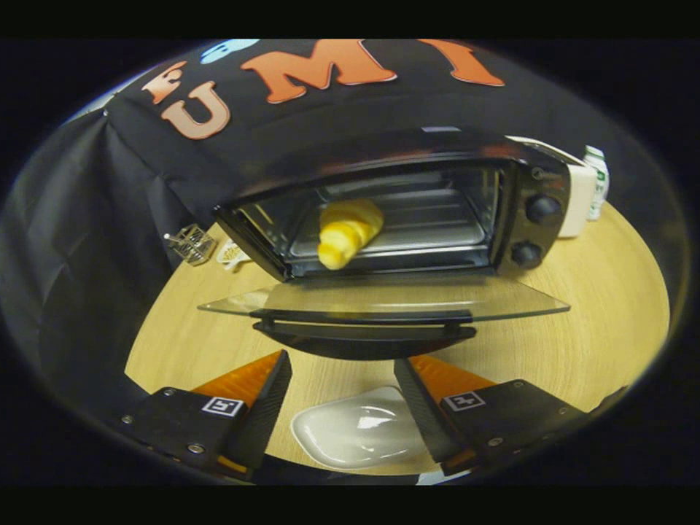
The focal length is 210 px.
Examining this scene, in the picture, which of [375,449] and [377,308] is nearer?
[375,449]

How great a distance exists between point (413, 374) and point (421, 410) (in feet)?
0.08

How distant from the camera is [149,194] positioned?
1.760 ft

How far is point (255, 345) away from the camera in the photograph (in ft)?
0.92

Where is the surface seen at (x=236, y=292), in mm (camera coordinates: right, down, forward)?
(-232, 58, 377)

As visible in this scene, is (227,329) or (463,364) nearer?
(463,364)

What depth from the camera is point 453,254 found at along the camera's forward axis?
258 millimetres

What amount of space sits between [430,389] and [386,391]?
138mm

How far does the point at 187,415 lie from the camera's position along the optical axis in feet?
0.14

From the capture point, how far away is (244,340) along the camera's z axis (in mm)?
290

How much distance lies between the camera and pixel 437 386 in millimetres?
85

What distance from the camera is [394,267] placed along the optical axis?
0.966ft

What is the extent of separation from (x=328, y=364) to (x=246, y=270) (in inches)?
11.45

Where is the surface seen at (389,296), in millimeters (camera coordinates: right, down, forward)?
(58, 48, 297)

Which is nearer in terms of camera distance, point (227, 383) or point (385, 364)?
point (227, 383)

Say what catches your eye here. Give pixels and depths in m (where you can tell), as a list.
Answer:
- yellow croissant [348, 232]
- toaster oven [527, 208]
- lowered door [377, 300]: 0.298 m
- dark handle [364, 341]

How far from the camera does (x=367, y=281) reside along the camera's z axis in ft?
1.05

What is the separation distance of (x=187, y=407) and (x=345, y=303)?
26.7 centimetres
